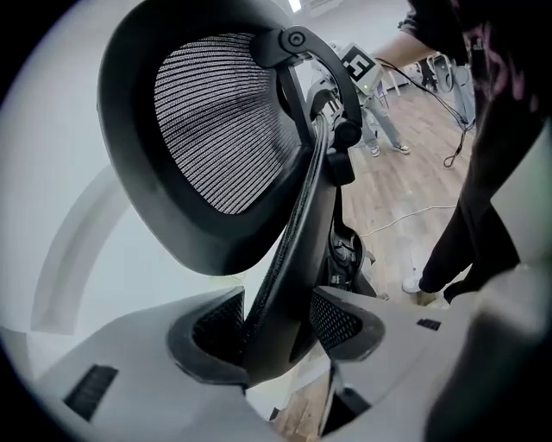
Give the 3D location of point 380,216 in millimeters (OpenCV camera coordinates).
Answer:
(921, -39, 976)

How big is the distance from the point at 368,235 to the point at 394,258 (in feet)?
0.965

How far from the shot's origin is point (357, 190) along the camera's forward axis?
1.308 meters

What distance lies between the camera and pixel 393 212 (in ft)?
2.951

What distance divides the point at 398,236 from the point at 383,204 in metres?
0.360

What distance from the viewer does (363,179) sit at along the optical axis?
131.8 cm

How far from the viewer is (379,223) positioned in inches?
37.75

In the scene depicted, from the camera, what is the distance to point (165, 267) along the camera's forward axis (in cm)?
56.7

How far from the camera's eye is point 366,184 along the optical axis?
1.253m

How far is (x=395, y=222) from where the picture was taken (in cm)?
85.4

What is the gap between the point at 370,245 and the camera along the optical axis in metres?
0.923

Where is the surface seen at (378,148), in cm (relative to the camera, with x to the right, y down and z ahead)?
(139.1, -99.8, 138.4)

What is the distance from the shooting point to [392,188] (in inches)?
39.47

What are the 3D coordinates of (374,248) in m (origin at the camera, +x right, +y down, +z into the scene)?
(0.779, 0.220, 0.884)
